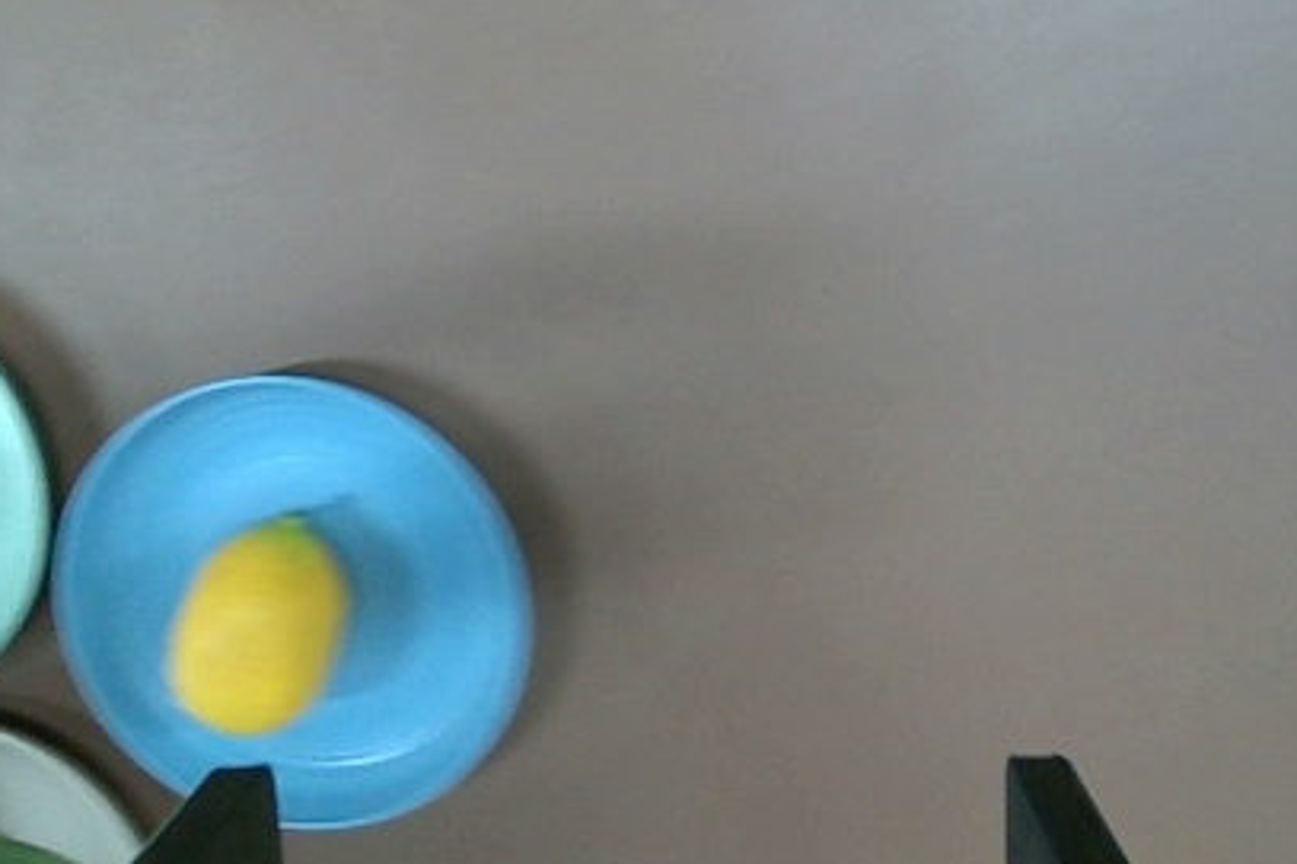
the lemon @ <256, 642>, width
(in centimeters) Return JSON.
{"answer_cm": 6.2}
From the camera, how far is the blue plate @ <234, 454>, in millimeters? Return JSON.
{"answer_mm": 509}
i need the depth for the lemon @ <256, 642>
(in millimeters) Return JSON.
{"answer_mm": 465}
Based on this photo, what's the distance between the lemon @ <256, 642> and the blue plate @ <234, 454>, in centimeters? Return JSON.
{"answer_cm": 8.4}
